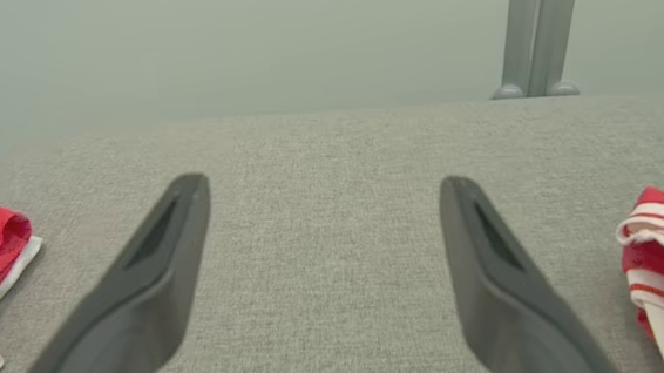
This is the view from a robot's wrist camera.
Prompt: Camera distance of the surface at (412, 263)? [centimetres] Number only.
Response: 27.2

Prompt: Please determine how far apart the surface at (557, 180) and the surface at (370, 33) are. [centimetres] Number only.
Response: 42.1

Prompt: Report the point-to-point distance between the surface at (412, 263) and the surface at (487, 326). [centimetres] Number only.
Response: 18.6

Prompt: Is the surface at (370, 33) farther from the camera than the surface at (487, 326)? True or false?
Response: true

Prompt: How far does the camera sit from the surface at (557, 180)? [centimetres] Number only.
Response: 32.1

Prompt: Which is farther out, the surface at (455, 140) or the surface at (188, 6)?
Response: surface at (188, 6)

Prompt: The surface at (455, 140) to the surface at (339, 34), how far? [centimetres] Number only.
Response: 36.4

